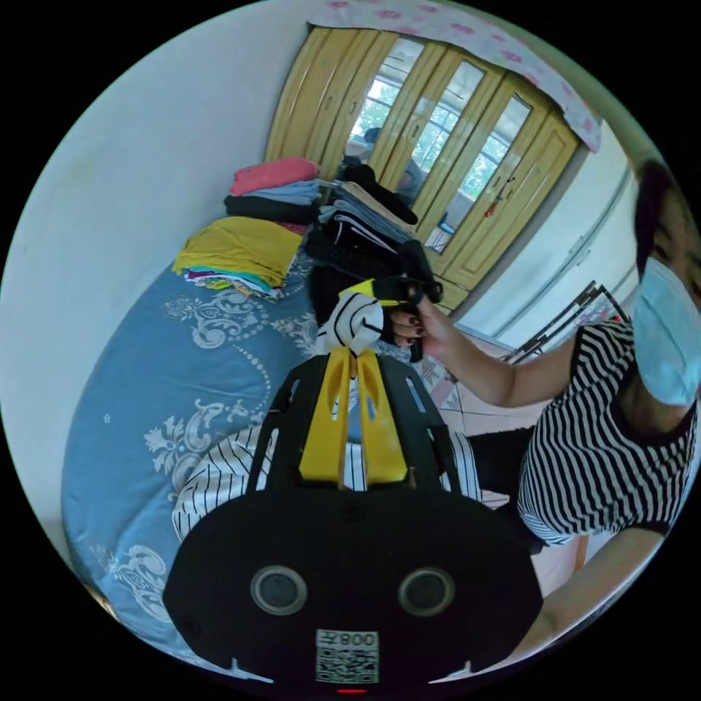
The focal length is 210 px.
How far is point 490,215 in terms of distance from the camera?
1.068 meters

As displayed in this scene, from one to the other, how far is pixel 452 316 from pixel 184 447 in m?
2.209

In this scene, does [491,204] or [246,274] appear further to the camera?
[491,204]

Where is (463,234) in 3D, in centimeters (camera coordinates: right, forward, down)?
(81.8, 123.9, -90.9)

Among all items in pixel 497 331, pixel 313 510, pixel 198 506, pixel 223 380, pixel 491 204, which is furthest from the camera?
pixel 497 331

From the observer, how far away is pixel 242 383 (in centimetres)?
48.9

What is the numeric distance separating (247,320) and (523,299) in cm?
232.9

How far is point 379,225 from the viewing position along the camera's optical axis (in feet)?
2.516

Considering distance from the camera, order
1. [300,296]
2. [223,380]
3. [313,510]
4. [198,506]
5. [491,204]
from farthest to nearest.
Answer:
1. [491,204]
2. [300,296]
3. [223,380]
4. [198,506]
5. [313,510]

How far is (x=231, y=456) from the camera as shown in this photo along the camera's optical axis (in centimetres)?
37.8

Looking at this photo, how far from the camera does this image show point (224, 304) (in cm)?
59.7

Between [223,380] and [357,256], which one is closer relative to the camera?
[223,380]

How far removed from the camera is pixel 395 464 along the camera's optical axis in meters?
0.065

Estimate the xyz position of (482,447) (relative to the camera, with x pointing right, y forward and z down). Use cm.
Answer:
(41.2, 54.4, 28.7)

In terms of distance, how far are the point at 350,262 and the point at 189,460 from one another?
2.901ft

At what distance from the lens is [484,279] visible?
1539 mm

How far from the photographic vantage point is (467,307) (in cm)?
176.7

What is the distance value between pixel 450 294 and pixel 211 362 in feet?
6.259

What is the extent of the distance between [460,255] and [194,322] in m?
1.742

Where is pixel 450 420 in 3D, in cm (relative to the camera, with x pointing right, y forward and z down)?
(68.8, 132.6, 44.8)

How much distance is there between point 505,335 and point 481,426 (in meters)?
1.318

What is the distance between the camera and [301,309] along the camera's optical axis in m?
0.685
